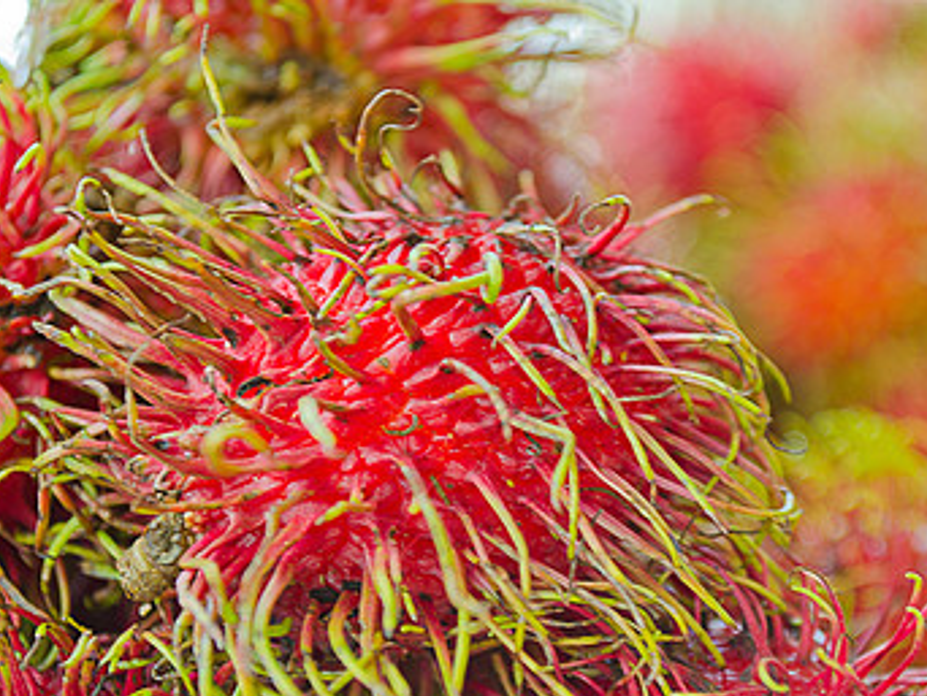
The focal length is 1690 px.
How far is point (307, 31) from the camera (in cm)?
19.3
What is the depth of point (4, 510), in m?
0.166
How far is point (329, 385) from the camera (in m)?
0.146
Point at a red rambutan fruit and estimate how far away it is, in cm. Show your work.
Position in the image: (413, 423)
Edges: (77, 375), (776, 467)
Size in pixels = √((776 − 77)² + (467 − 375)²) = 705 px
Real size ≈ 6.2 cm
Depth = focal length × real size ÷ size in pixels = 1690 × 6.2 ÷ 705 = 14.9 cm
